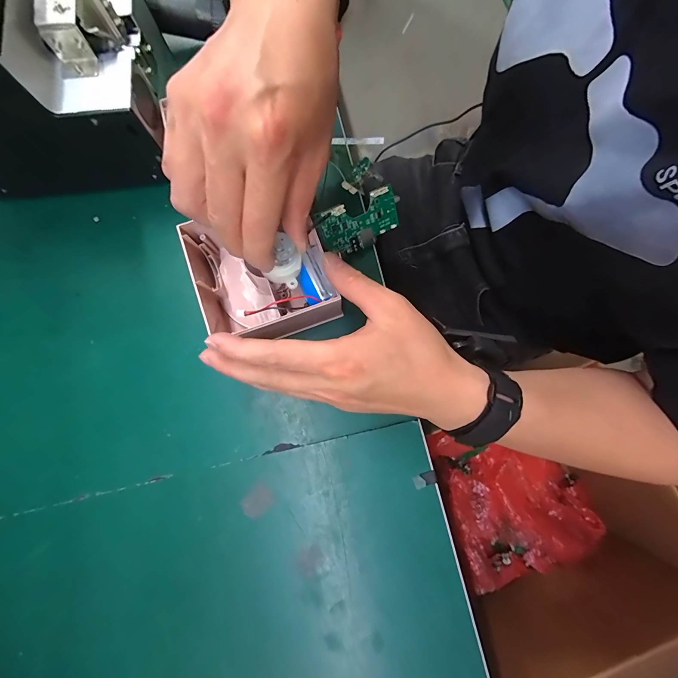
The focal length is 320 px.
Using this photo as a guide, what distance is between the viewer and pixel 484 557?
802mm

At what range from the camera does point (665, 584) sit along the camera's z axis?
25.32 inches

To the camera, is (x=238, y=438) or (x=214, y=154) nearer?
(x=214, y=154)

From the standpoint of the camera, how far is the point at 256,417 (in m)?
0.265

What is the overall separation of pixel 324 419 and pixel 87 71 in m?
0.314

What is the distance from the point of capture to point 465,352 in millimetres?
242

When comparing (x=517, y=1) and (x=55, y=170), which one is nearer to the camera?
(x=517, y=1)

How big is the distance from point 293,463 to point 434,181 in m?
0.408

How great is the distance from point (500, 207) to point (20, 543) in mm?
502

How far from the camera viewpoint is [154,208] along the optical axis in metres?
0.300

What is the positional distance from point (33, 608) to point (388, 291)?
35.8 centimetres

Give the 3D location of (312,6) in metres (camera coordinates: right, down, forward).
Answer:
(-0.013, -0.165, 0.157)

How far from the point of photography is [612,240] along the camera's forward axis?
210 millimetres

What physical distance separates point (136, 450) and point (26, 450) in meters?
0.084

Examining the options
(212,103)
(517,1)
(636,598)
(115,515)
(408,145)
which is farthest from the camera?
(408,145)

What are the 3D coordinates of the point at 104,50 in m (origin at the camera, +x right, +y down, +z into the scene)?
(-0.174, -0.214, 0.235)

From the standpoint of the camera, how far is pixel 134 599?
0.791ft

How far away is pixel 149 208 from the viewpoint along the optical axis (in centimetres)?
29.9

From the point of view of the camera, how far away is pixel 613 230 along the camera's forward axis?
204 mm

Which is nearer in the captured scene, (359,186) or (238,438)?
(238,438)

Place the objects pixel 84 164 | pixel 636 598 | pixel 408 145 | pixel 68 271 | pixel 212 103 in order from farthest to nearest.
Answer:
1. pixel 408 145
2. pixel 636 598
3. pixel 84 164
4. pixel 68 271
5. pixel 212 103

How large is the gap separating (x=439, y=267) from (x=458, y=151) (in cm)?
16.2

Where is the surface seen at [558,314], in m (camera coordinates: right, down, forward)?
(0.217, -0.025, 0.314)
